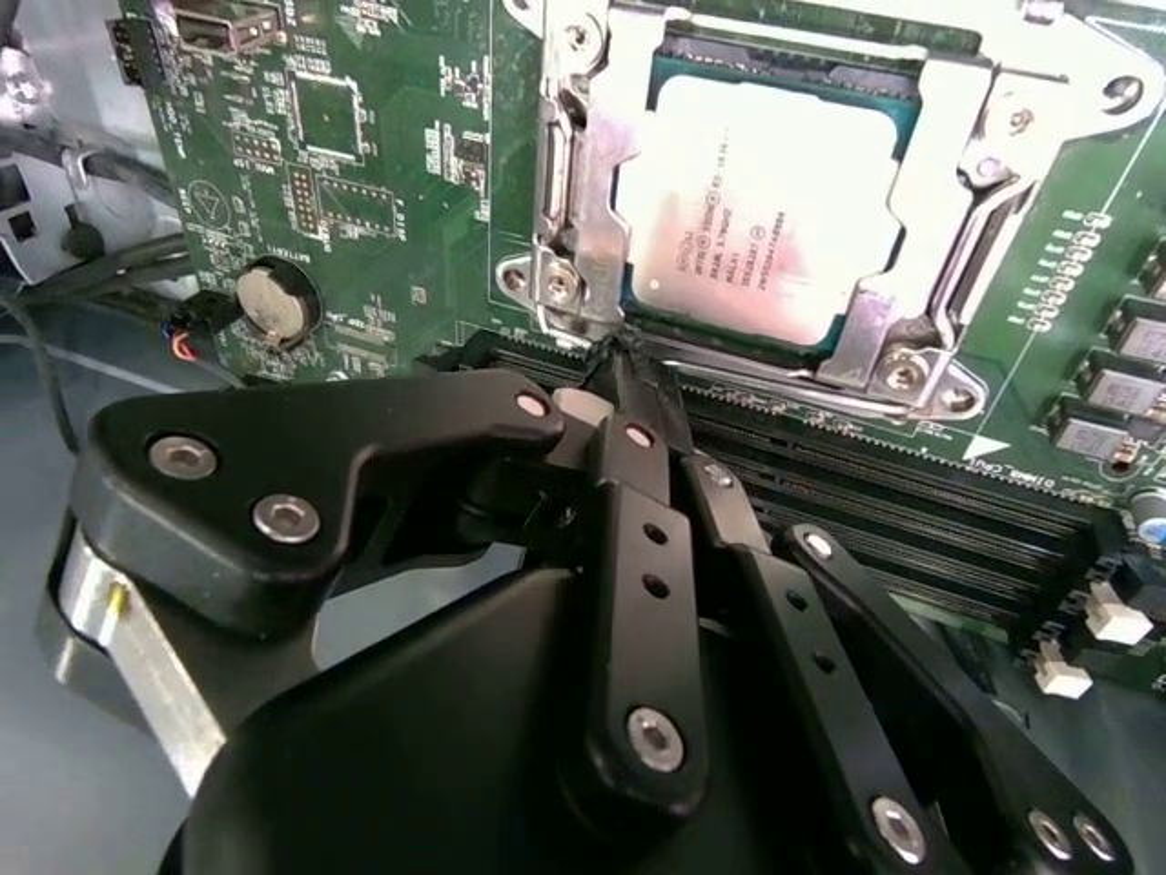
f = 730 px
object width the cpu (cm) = 4.9
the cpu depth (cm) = 12.4
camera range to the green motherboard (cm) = 15.8
